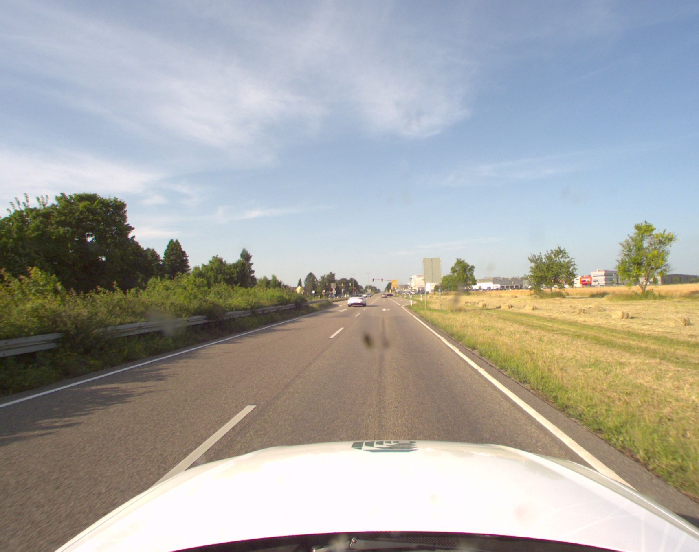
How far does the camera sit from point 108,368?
9021 millimetres

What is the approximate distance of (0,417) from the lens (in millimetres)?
5277

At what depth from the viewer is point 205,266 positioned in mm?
74616

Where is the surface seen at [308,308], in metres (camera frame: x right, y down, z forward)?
(-3.19, 2.63, 32.38)

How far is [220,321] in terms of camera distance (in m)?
15.7

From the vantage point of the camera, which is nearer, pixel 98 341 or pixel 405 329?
pixel 98 341

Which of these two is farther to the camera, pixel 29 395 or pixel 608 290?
pixel 608 290

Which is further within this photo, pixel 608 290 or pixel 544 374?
pixel 608 290

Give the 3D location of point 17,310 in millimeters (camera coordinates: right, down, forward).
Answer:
(-6203, 659, 7940)

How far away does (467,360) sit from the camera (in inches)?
333

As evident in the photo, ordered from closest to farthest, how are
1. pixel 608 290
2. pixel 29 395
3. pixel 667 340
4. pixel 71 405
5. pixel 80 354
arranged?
pixel 71 405, pixel 29 395, pixel 80 354, pixel 667 340, pixel 608 290

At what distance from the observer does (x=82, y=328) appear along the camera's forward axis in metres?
8.86

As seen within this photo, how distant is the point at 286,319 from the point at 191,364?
15.3 meters

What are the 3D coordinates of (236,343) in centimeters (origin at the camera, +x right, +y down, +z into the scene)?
(-347, 210, 1266)

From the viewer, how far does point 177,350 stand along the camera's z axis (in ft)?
36.8

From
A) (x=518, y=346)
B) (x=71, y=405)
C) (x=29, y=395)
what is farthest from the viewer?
(x=518, y=346)

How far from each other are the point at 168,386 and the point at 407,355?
508 cm

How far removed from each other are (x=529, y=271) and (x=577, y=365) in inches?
1785

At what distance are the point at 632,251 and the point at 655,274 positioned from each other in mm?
2795

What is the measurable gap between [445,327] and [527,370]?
29.0 ft

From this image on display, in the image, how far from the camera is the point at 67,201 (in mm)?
36609

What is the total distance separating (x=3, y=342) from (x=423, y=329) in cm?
1219

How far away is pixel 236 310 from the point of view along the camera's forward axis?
18.0 m
